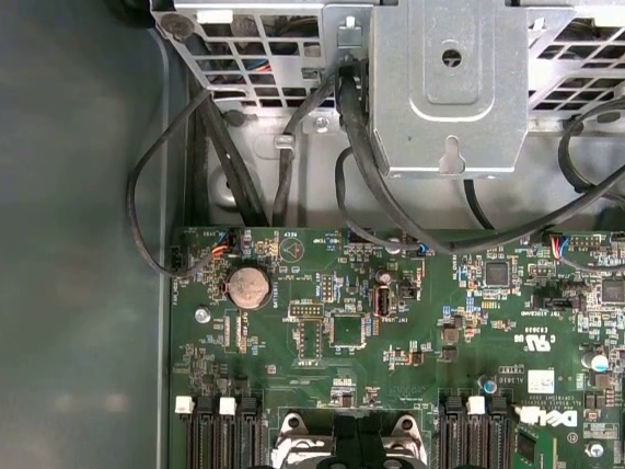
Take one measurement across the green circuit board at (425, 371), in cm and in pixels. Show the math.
Physical span ≈ 22.5 cm
Endpoints: (171, 360), (623, 381)
Apparent span = sqrt((623 - 171)^2 + (381 - 360)^2) = 452 px
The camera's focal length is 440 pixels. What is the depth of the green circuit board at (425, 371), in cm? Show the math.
Depth = focal length * physical span / apparent span = 440 * 22.5 / 452 = 21.9 cm
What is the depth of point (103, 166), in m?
0.160
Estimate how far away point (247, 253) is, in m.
0.217
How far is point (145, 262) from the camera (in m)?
0.195
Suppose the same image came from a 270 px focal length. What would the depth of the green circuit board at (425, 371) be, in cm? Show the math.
Depth = focal length * physical span / apparent span = 270 * 22.5 / 452 = 13.4 cm
